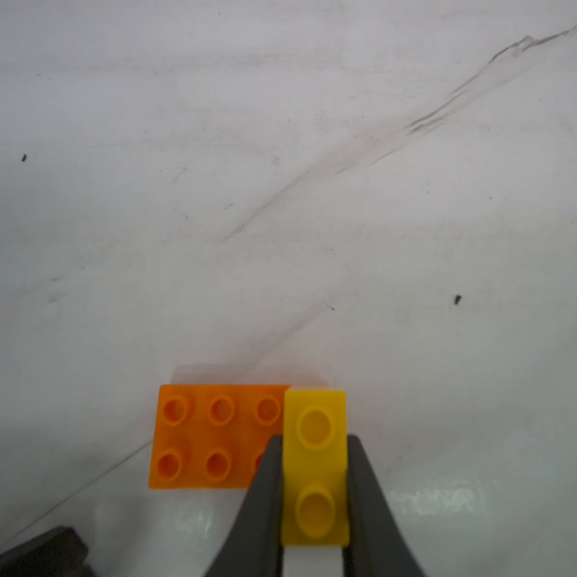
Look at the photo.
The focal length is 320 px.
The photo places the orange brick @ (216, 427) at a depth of 0.109 m.
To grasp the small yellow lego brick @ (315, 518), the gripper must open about 0.016 m.
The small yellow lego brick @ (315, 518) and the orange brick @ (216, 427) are 0.048 m apart.
